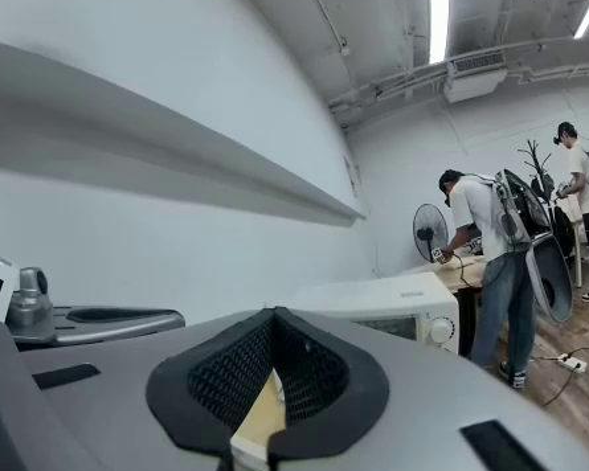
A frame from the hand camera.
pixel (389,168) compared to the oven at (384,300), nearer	The oven at (384,300).
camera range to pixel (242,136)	0.570 m.
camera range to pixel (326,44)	1.572 m.
